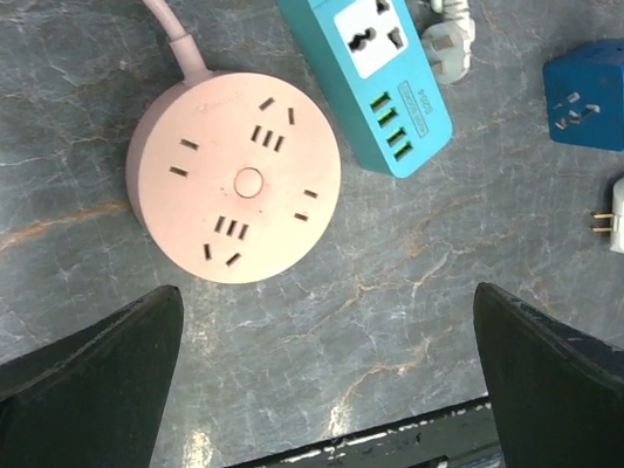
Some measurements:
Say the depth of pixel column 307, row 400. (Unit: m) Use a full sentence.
Pixel column 307, row 400 is at a depth of 0.331m.
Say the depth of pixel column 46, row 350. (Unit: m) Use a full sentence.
Pixel column 46, row 350 is at a depth of 0.098m.
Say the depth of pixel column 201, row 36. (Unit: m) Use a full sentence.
Pixel column 201, row 36 is at a depth of 0.238m.
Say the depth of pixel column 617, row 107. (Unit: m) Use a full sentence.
Pixel column 617, row 107 is at a depth of 0.314m.
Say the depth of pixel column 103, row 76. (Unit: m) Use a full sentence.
Pixel column 103, row 76 is at a depth of 0.224m.
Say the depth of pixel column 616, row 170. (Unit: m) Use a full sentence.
Pixel column 616, row 170 is at a depth of 0.427m.
